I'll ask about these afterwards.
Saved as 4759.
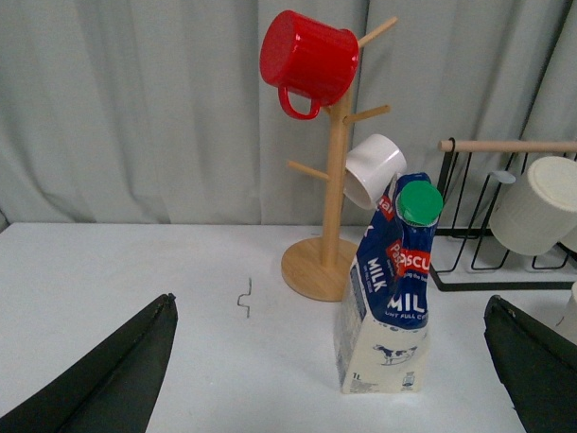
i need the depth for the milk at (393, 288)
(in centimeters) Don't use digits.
Twenty-eight centimetres
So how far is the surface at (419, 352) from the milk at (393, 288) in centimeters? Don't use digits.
Seven centimetres
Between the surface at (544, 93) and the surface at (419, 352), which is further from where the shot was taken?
The surface at (544, 93)
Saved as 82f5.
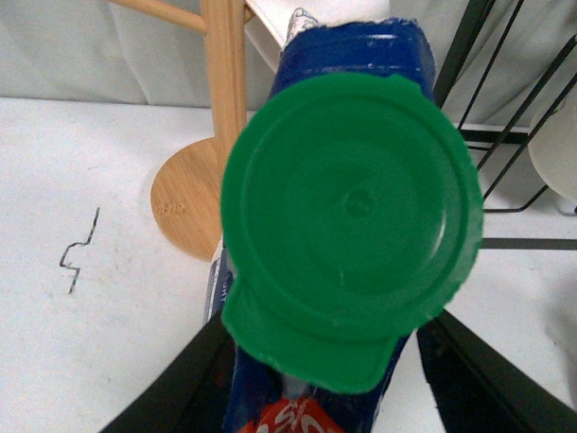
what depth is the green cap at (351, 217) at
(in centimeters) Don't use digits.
Six centimetres
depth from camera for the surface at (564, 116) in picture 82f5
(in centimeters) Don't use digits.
Twenty-two centimetres
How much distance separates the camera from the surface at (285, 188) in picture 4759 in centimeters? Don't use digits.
Fifty-five centimetres
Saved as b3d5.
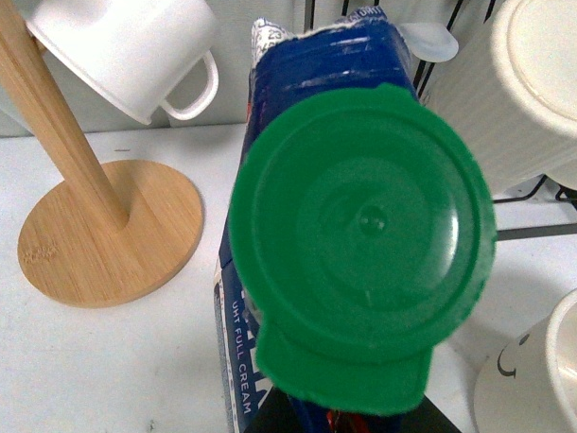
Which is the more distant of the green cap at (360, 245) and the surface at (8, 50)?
The surface at (8, 50)
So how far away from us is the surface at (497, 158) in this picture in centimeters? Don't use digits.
Nineteen centimetres
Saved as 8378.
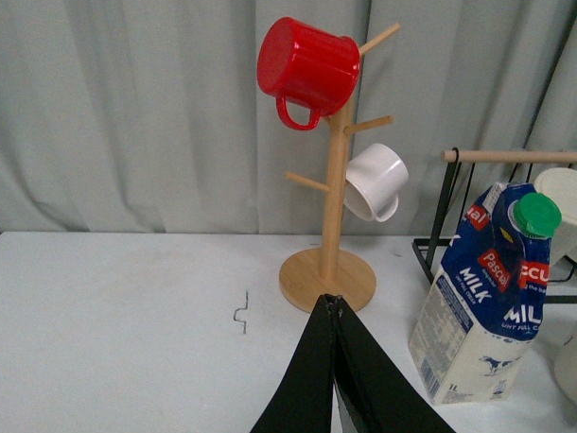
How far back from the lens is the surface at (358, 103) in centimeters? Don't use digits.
Forty-five centimetres
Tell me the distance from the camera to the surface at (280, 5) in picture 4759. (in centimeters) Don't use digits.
Forty-one centimetres
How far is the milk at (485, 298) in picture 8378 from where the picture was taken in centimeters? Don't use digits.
Thirty centimetres
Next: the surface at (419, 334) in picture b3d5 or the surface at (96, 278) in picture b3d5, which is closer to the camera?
The surface at (419, 334) in picture b3d5
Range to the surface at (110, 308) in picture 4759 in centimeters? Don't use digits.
Forty-five centimetres
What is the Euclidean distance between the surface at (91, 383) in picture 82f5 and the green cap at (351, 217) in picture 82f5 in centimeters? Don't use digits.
Twenty-two centimetres
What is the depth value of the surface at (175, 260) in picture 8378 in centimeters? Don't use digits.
Fifty-four centimetres
